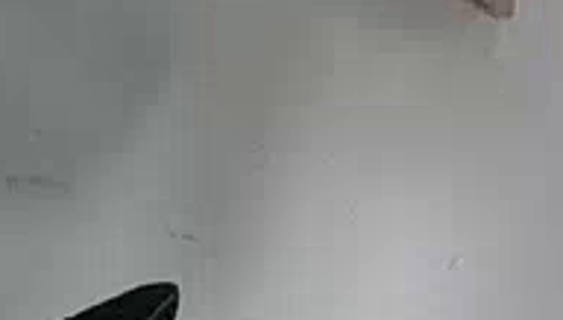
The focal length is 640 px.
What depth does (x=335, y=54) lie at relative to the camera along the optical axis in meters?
0.234

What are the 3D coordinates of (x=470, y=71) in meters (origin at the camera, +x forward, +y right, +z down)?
(0.251, 0.077, -0.036)

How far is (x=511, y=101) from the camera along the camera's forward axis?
260mm

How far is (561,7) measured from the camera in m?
0.257

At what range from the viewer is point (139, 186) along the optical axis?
225 millimetres

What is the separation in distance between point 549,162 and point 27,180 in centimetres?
20.5

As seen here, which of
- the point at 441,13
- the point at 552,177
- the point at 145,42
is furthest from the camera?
the point at 552,177

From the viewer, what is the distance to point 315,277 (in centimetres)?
25.2

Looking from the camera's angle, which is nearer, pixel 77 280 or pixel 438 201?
pixel 77 280

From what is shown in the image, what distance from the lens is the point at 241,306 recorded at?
245mm

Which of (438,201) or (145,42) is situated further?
(438,201)

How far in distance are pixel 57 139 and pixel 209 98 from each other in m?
0.047

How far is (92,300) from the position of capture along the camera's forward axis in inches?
9.04

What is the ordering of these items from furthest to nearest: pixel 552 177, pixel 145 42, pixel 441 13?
pixel 552 177 > pixel 441 13 > pixel 145 42

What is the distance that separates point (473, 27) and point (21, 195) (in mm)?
170

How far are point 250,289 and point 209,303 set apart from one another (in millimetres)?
15

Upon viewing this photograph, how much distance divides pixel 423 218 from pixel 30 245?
140 mm

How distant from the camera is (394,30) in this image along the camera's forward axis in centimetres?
23.8

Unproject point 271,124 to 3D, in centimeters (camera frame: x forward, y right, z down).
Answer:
(23.3, -0.3, -1.3)

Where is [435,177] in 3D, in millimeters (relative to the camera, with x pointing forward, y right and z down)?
(258, 63, 7)

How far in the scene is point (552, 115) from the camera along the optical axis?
0.881 ft

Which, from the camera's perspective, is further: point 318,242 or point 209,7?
point 318,242

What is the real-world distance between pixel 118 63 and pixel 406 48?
0.102 meters
